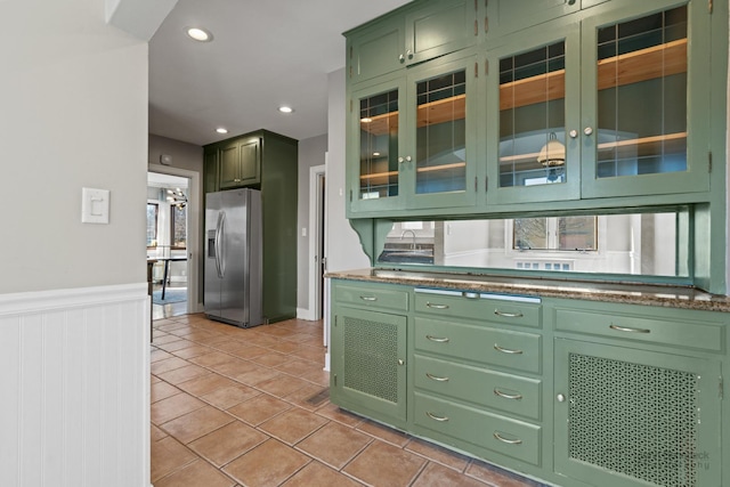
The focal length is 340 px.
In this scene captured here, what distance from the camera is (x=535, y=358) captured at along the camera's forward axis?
1.57 m

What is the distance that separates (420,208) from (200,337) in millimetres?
3316

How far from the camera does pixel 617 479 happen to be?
140 centimetres

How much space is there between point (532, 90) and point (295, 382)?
263 cm

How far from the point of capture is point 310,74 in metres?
3.12

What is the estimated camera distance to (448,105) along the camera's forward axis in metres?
2.09

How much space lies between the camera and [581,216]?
1.95 metres

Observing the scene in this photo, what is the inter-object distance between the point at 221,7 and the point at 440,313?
2.37 metres

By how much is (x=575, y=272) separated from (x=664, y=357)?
2.26 ft

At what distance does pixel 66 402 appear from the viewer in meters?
1.22

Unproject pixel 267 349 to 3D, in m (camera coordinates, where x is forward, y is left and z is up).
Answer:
(3.63, 1.04, -1.13)

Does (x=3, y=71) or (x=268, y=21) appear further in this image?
(x=268, y=21)

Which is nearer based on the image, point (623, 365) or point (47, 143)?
point (47, 143)

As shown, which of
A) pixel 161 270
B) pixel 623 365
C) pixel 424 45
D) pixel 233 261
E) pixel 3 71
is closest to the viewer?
pixel 3 71

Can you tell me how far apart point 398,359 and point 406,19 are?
2.16m

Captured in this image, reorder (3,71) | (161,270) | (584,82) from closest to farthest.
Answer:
(3,71) → (584,82) → (161,270)

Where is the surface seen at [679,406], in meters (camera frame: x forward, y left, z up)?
(1.30, -1.20, -0.62)

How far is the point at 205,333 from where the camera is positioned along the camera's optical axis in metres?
4.25

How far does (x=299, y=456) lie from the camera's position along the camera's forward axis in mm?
1820

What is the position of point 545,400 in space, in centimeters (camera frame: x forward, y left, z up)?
(155, -82, -72)

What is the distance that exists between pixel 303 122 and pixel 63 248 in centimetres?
355

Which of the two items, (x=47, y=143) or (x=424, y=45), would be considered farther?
(x=424, y=45)

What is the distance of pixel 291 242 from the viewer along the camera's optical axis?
16.7 ft
